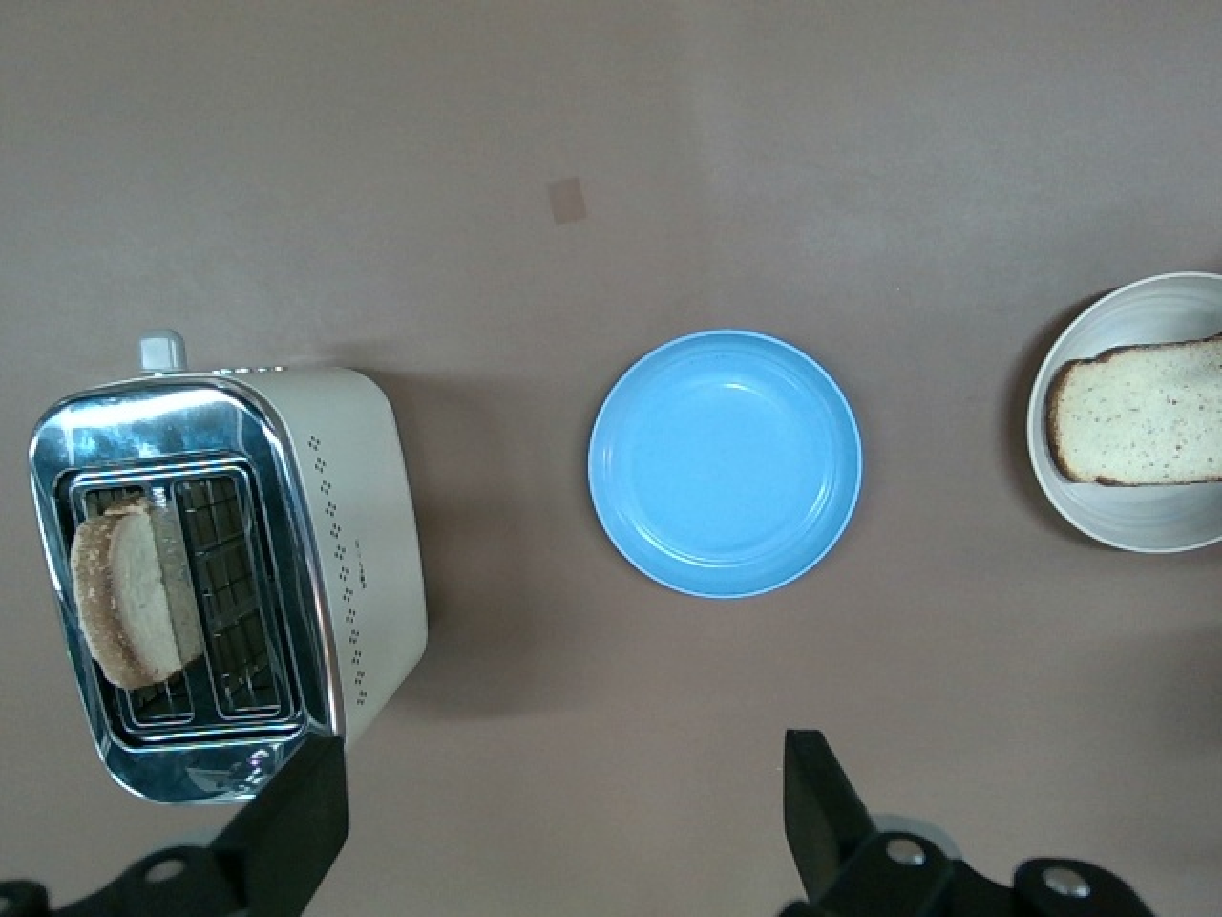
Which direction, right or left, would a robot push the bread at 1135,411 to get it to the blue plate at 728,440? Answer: left
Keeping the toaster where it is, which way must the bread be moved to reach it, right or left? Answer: left
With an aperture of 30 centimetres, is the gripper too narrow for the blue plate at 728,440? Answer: no
